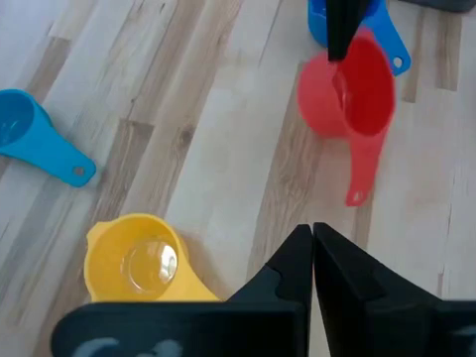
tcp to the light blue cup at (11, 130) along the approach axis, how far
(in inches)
9.3in
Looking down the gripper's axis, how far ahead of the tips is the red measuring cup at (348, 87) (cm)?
18.8cm
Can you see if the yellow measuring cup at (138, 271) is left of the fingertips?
yes
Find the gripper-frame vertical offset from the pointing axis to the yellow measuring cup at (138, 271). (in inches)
4.8in down
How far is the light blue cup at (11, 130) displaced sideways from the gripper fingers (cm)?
29.7cm to the left
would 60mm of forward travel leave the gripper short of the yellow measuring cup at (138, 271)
yes
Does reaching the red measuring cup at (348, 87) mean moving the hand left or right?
right
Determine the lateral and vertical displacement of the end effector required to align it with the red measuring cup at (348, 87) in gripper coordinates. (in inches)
1.8in to the right and 1.5in up
